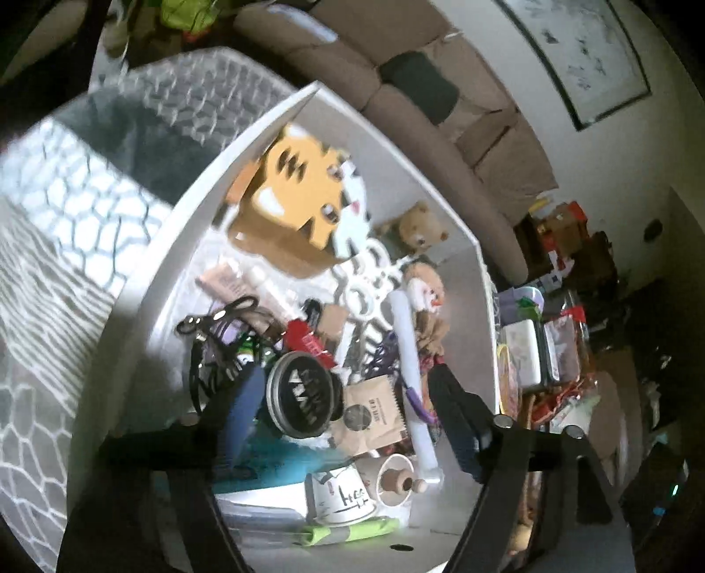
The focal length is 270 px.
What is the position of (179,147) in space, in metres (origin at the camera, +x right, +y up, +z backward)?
(-0.170, 0.148, -0.210)

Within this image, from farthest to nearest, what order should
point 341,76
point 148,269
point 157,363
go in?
point 341,76
point 157,363
point 148,269

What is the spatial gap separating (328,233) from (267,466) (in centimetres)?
18.2

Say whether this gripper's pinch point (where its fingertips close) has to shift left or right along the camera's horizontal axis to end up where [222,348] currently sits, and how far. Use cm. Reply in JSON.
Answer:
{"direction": "left", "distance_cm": 7.2}

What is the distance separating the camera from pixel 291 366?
0.16 m

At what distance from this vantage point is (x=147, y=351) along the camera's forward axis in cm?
13.9

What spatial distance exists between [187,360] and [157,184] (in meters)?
0.16

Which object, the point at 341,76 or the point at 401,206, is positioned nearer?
the point at 401,206

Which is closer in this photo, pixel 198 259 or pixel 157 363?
pixel 157 363

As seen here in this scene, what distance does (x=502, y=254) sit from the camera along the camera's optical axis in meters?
1.21

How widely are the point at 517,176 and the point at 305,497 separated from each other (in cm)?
177.2

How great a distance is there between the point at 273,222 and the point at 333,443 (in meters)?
0.18

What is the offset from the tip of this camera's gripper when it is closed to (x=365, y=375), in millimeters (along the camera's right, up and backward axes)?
(18, -45, -122)

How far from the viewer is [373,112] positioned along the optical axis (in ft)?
2.60

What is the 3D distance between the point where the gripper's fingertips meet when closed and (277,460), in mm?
95

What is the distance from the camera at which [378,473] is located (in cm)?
17.8

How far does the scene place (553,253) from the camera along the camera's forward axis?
1623 mm

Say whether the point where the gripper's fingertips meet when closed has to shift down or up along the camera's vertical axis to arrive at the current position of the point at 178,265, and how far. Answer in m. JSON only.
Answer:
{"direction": "up", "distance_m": 0.051}

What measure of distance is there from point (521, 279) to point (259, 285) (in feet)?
5.03

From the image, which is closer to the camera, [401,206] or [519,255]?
[401,206]

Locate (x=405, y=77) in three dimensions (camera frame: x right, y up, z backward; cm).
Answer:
(26.6, 96.8, -92.0)

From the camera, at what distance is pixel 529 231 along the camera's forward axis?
145.1cm

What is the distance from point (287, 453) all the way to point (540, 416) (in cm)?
58.7

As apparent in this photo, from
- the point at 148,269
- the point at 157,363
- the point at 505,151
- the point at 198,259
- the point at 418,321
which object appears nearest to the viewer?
the point at 148,269

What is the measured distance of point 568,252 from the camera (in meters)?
1.75

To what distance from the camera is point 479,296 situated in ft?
1.05

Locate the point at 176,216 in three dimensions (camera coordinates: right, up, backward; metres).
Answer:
(-0.068, 0.030, -0.090)
